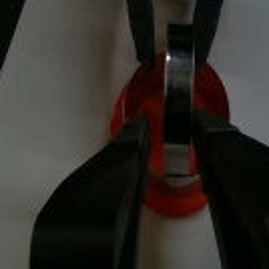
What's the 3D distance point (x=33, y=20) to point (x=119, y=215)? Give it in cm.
19.9
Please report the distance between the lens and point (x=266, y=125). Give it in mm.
208
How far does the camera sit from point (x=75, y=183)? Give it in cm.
8.9
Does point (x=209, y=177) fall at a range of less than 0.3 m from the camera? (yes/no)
yes
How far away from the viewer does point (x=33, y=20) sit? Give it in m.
0.243
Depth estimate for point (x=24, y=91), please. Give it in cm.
22.7
